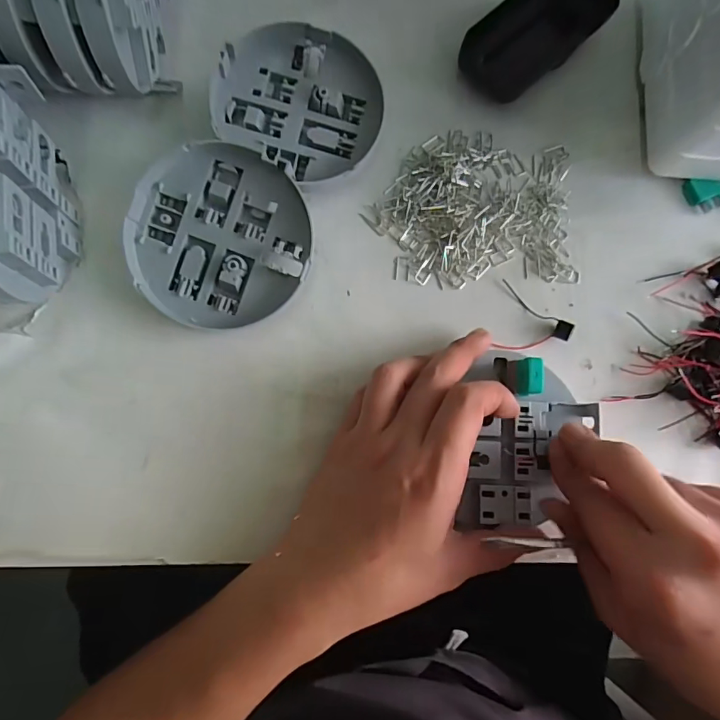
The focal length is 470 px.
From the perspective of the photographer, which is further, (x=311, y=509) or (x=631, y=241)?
(x=631, y=241)

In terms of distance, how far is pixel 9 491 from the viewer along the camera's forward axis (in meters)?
0.260

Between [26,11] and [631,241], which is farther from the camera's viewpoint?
[631,241]

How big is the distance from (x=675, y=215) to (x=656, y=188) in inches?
0.89

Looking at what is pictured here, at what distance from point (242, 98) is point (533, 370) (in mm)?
241

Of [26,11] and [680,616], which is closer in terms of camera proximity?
[680,616]

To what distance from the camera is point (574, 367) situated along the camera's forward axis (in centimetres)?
29.6

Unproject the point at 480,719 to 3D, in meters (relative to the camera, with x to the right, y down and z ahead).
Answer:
(0.087, 0.259, 0.335)

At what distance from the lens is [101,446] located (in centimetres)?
26.9

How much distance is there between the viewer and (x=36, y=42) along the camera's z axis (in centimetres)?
22.9

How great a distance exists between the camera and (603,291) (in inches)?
11.88

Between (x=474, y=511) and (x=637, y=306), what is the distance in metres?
0.171

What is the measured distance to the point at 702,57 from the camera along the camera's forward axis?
0.872 feet

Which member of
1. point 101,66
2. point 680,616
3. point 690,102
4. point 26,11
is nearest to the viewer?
point 680,616

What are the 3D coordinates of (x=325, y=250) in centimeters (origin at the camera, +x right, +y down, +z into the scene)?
(-2.2, -6.9, 29.4)

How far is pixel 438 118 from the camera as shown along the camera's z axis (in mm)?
315

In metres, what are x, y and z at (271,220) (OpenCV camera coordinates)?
(-0.052, -0.082, 0.273)

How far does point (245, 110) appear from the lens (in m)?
0.290

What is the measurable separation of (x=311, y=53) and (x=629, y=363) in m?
0.281

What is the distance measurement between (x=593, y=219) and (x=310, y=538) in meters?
0.266

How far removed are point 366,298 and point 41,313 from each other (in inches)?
7.60

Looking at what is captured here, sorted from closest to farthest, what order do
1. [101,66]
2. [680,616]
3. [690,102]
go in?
1. [680,616]
2. [101,66]
3. [690,102]

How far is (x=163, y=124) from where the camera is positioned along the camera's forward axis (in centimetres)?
29.9
